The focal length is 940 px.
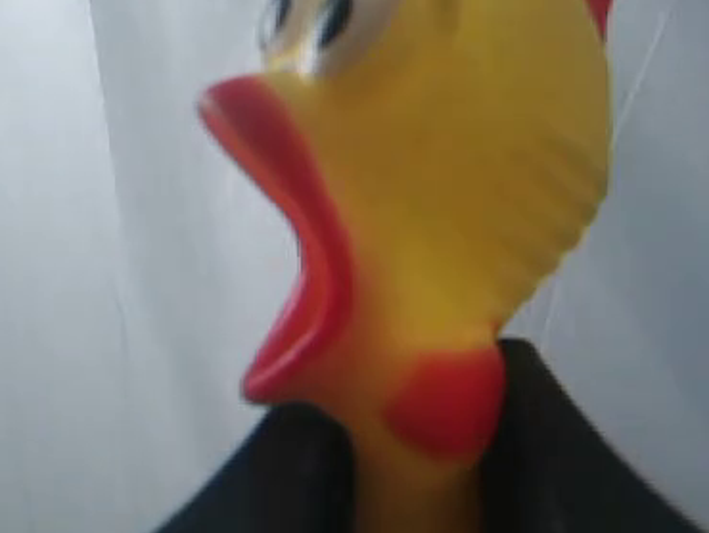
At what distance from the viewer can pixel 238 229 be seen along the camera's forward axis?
732 mm

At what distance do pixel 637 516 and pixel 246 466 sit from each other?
34 mm

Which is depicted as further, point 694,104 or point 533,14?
point 694,104

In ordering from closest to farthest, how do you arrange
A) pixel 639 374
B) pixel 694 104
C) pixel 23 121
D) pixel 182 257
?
1. pixel 694 104
2. pixel 639 374
3. pixel 182 257
4. pixel 23 121

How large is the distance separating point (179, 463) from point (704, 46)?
50.2 centimetres

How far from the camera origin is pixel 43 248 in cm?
83.7

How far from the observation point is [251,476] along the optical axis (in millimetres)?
88

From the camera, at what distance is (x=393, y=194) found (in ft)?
0.310

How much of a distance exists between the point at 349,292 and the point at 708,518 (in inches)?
21.55

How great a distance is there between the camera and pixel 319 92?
0.091 metres

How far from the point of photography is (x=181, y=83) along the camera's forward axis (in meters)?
0.752

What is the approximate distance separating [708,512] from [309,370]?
0.543m

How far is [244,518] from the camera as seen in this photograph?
8.1cm

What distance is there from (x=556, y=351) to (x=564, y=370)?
13 millimetres

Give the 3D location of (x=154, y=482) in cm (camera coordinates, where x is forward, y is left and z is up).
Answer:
(78.8, 15.7, -16.8)

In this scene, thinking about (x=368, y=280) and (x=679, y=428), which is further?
(x=679, y=428)

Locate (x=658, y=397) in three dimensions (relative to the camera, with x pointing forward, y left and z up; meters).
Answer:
(0.582, -0.186, -0.080)

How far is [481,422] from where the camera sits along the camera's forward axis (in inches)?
3.92

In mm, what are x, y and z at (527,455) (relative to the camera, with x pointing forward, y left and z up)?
(90, -16, -17)

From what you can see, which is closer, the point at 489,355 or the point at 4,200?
the point at 489,355

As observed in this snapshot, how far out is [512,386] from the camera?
0.102 metres

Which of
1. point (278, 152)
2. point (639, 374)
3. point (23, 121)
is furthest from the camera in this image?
point (23, 121)

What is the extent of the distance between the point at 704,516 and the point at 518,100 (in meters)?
0.544
